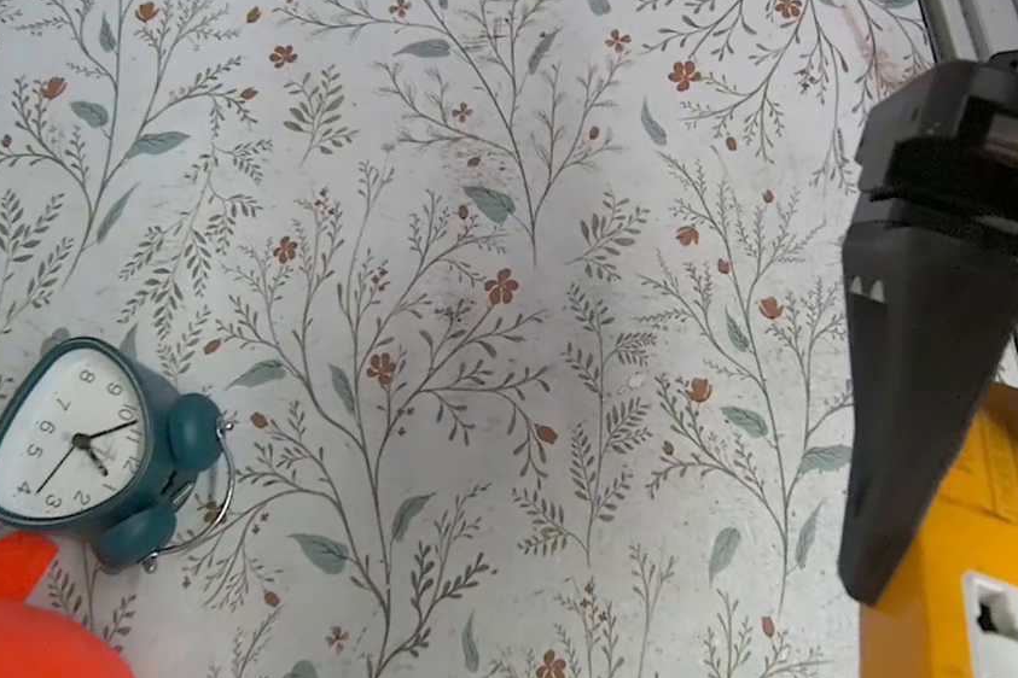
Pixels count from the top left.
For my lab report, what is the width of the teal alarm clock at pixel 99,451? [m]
0.093
